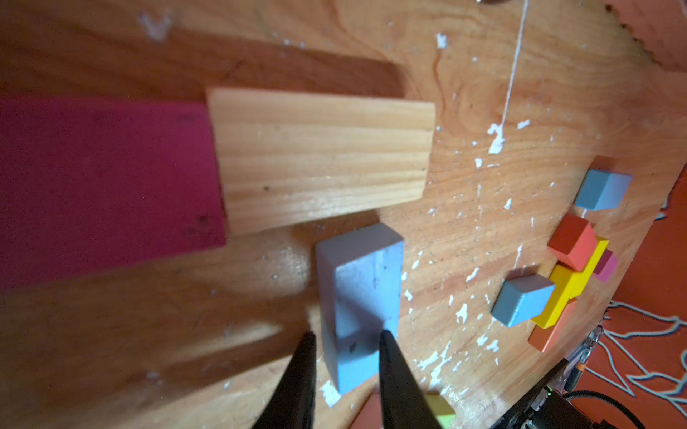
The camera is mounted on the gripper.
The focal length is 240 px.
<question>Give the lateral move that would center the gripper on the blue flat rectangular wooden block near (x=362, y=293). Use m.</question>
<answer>Right 0.005m.</answer>
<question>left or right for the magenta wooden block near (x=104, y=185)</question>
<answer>Left.</answer>
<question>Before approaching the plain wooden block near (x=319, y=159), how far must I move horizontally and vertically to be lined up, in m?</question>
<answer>Left 0.007m, up 0.072m.</answer>
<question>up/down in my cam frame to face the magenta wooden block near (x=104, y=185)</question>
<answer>Up.</answer>
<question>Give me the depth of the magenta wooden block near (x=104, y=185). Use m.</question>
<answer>0.039m.</answer>
